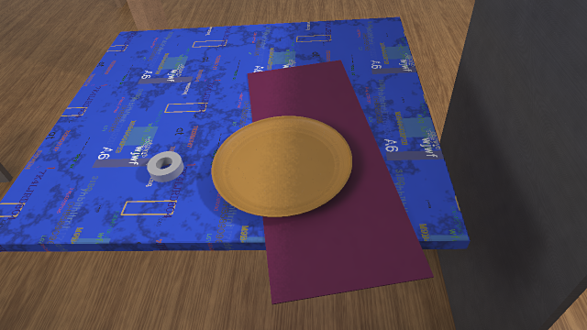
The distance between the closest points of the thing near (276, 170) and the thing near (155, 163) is 6 cm.
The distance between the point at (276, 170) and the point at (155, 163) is 24 cm.
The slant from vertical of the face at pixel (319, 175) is 90 degrees.
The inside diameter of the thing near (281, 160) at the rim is 26 cm.
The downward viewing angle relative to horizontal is 45 degrees.
